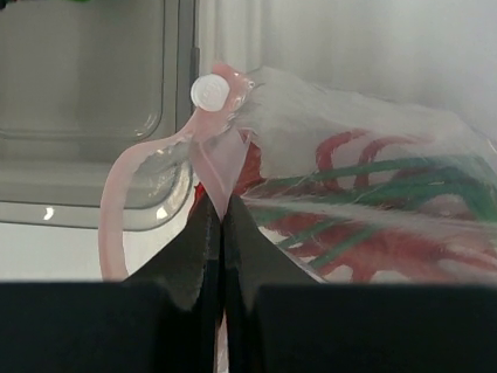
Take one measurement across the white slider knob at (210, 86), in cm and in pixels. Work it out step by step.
True size ≈ 1.6 cm
Endpoints: (203, 109), (215, 73)
Apparent size = √((215 − 203)² + (109 − 73)²) = 38 px
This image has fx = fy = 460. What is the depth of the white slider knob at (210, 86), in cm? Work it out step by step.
Distance = focal length × true size / apparent size = 460 × 1.6 / 38 = 19.4 cm
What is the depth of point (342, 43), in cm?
36.5
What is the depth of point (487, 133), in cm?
34.2
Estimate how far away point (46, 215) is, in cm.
33.7
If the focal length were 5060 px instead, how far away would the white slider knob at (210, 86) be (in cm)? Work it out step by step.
Distance = focal length × true size / apparent size = 5060 × 1.6 / 38 = 213.1 cm
